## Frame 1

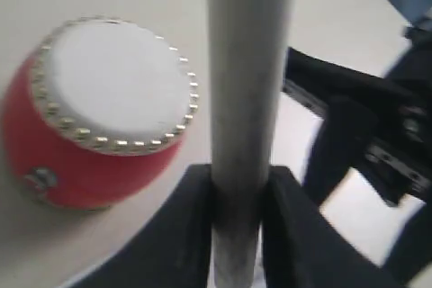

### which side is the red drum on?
left

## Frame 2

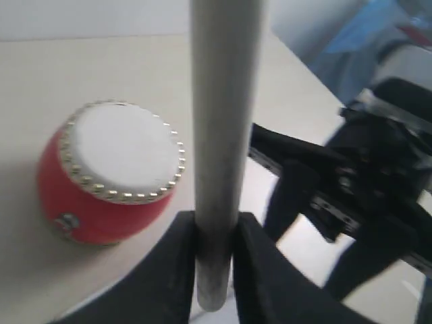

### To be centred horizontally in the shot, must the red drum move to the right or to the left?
right

